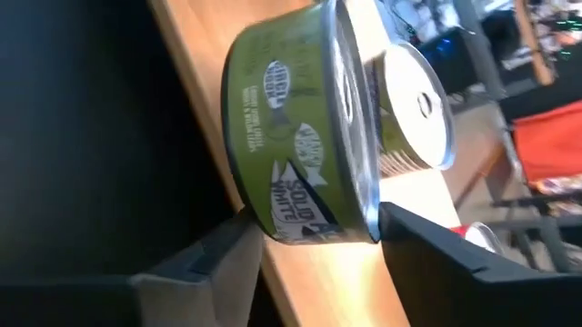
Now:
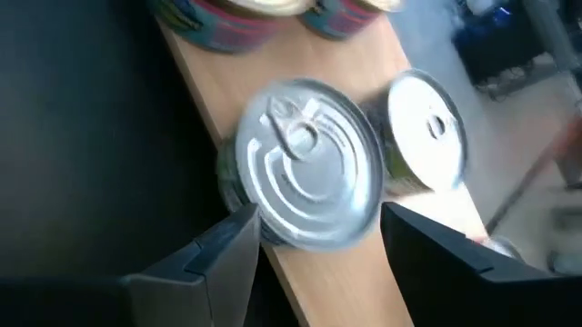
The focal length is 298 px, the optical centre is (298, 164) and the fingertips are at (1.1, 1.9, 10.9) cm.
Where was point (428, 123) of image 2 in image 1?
[419, 100]
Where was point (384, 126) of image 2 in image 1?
[378, 94]
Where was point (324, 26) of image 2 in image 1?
out of view
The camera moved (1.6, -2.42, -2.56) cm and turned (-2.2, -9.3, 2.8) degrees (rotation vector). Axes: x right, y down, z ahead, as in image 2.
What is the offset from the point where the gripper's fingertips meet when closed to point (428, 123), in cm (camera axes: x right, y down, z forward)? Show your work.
In image 1: (419, 100)
Lens distortion: small
Corrected for the turn = (419, 100) rotated by (2.2, 9.3, -2.8) degrees = (477, 74)
Parallax in x = 477 - 428 = 49 px
Pixels from centre = 477 - 298 = 179 px
Depth = (focal length * move right - pixels from centre * move ahead) / parallax = (298 * 1.6 - 179 * (-2.56)) / 49 = (476.8 - (-458.24)) / 49 = 935.04 / 49 = 19.1 cm
Right of the camera = (x - centre x) * depth / focal length = (428 - 298) * 19.1 / 298 = 8.3 cm
Down from the camera = (y - centre y) * depth / focal length = (123 - 164) * 19.1 / 298 = -2.6 cm
Offset = (right, down, depth) - fingertips = (8.3, -2.6, 19.1) - (1.1, 1.9, 10.9) = (7.2, -4.5, 8.2) cm
Would the fingertips close on that exact spot? no
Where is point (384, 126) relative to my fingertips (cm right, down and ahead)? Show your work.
In image 1: (378, 94)
Lens distortion: small
Corrected for the turn = (378, 94) rotated by (2.2, 9.3, -2.8) degrees = (430, 72)
Parallax in y = 72 - 126 = -54 px
Pixels from centre = 72 - 164 = -92 px
Depth = (focal length * move down - pixels from centre * move ahead) / parallax = (298 * (-2.42) - (-92) * (-2.56)) / (-54) = (-721.16 - 235.52) / (-54) = -956.68 / (-54) = 17.7 cm
Right of the camera = (x - centre x) * depth / focal length = (384 - 298) * 17.7 / 298 = 5.1 cm
Down from the camera = (y - centre y) * depth / focal length = (126 - 164) * 17.7 / 298 = -2.3 cm
Offset = (right, down, depth) - fingertips = (5.1, -2.3, 17.7) - (1.1, 1.9, 10.9) = (4.0, -4.2, 6.8) cm
Would the fingertips close on that exact spot? no
